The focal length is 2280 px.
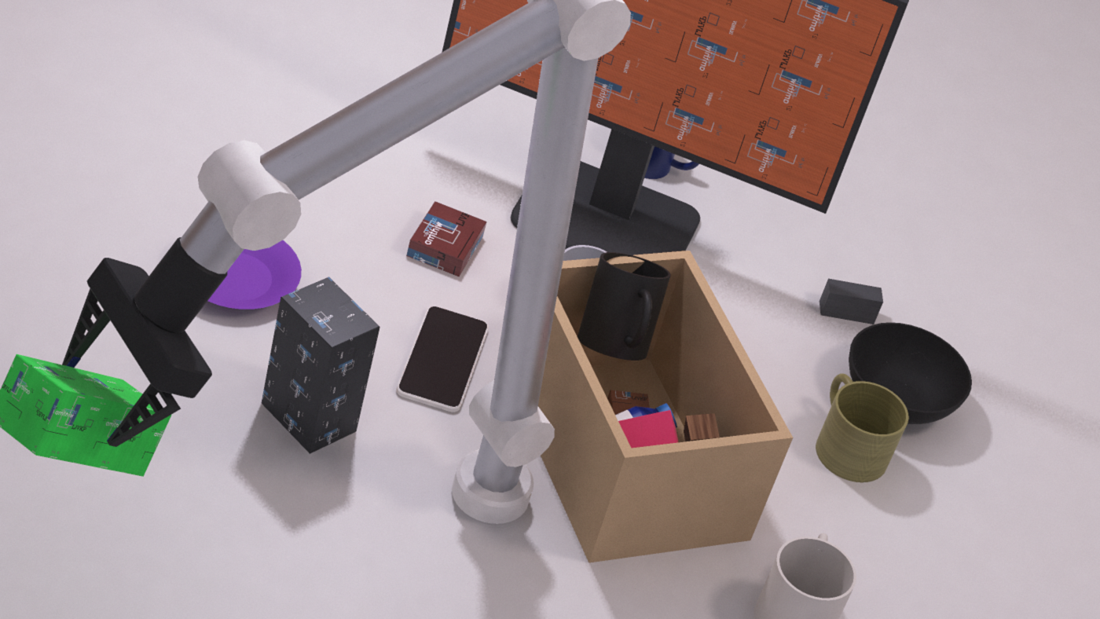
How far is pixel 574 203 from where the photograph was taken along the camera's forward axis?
9.599ft

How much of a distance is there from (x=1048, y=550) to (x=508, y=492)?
653 millimetres

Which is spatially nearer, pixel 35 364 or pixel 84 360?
pixel 35 364

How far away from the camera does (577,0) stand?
6.602 ft

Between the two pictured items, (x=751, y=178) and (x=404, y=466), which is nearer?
(x=404, y=466)

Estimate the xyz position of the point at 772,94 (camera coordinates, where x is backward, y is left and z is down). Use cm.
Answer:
(-272.6, -26.6, -25.7)

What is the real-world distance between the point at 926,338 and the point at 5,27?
1.245m

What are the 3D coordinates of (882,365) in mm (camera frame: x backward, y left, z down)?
(-2823, -412, 69)

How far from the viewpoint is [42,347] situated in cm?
255.6

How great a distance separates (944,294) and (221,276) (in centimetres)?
124.6

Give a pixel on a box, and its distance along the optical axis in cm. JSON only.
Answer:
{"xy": [319, 364], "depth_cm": 244.4}

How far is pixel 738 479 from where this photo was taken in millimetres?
2480

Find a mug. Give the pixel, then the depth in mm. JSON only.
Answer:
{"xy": [860, 430], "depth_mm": 2626}

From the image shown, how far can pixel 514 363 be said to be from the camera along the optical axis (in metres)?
2.356

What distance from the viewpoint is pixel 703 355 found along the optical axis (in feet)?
8.583

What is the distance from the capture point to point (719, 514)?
2.516 m

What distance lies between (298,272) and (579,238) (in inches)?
15.00

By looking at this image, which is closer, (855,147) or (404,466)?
(404,466)

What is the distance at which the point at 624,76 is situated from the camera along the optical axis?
278.2 centimetres
